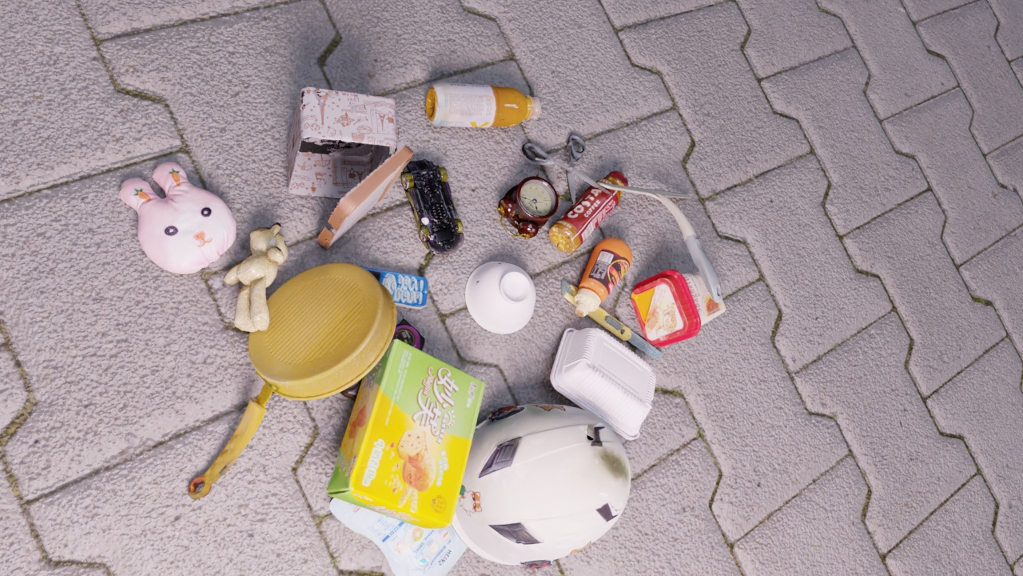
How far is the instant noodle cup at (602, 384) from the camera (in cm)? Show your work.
Opposite edges: (558, 345), (650, 410)
True size parallel to the image plane ≈ 17.5 cm
Size in the image = sqrt((650 - 558)^2 + (410 - 345)^2) = 113 px
Focal length ≈ 730 px
Depth = focal length * true size / size in the image = 730 * 17.5 / 113 = 113.1 cm
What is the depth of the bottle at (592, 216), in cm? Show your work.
Opposite edges: (623, 173), (555, 246)
True size parallel to the image plane ≈ 16.8 cm
Size in the image = sqrt((623 - 555)^2 + (246 - 173)^2) = 100 px
Depth = focal length * true size / size in the image = 730 * 16.8 / 100 = 122.6 cm
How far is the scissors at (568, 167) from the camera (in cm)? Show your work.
Opposite edges: (522, 145), (605, 188)
True size parallel to the image plane ≈ 15.7 cm
Size in the image = sqrt((605 - 522)^2 + (188 - 145)^2) = 93 px
Depth = focal length * true size / size in the image = 730 * 15.7 / 93 = 123.2 cm
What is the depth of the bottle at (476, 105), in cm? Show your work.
Opposite edges: (425, 103), (540, 110)
True size parallel to the image plane ≈ 19.0 cm
Size in the image = sqrt((540 - 425)^2 + (110 - 103)^2) = 115 px
Depth = focal length * true size / size in the image = 730 * 19.0 / 115 = 120.6 cm
